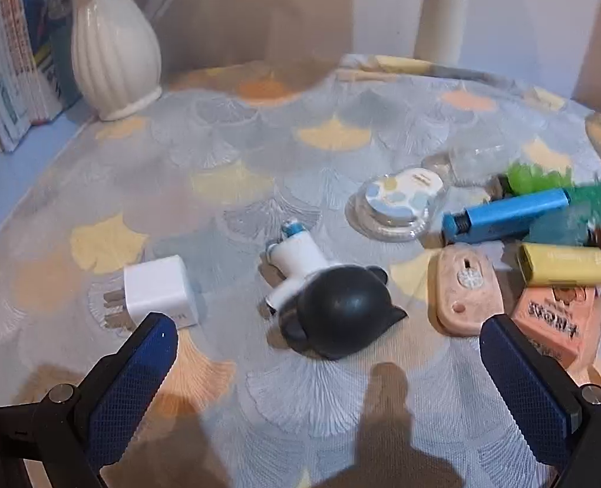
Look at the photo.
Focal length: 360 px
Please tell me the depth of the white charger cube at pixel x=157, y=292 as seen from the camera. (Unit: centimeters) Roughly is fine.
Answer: 14 centimeters
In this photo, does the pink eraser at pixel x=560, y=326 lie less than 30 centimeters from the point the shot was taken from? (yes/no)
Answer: Yes
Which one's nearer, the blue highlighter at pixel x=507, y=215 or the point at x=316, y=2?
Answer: The blue highlighter at pixel x=507, y=215
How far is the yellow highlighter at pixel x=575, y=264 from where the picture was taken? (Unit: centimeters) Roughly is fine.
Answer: 14 centimeters
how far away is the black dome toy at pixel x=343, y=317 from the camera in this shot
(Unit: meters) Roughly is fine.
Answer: 0.13 meters
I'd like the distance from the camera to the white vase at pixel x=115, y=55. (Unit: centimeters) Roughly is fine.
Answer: 26 centimeters
